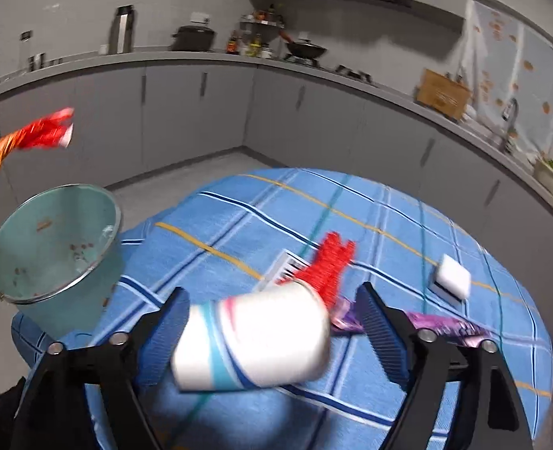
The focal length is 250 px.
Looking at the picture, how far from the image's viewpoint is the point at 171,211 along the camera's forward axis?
0.881 ft

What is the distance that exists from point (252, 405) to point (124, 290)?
0.132 metres

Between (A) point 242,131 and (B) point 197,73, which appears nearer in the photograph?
(B) point 197,73

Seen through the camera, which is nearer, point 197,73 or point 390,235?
point 390,235

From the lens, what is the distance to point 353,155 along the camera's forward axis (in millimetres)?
1361

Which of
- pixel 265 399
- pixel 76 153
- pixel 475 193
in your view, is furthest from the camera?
pixel 475 193

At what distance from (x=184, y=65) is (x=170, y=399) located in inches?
56.72

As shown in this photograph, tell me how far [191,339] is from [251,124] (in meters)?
1.816

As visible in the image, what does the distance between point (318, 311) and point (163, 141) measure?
143.7 cm

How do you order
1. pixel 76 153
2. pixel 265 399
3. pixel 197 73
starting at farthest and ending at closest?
pixel 197 73 > pixel 76 153 > pixel 265 399

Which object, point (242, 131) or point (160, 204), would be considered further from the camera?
point (242, 131)

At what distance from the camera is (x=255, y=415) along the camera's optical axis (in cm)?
12.5

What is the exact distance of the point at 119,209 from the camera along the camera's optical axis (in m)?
0.267

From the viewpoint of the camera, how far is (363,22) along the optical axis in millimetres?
1340

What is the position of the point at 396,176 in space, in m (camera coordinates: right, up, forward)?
(0.675, 0.268, 1.249)

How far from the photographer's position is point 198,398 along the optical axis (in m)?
0.122

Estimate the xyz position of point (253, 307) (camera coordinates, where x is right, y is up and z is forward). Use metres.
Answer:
(-0.013, -0.046, 0.132)

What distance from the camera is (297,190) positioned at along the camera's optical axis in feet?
1.134

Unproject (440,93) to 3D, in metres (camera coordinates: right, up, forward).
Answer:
(1.101, 0.861, 1.193)

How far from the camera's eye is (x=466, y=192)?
101.0 cm

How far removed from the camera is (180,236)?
23.4cm

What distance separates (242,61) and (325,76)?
55.7 cm

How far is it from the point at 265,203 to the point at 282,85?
1.445m
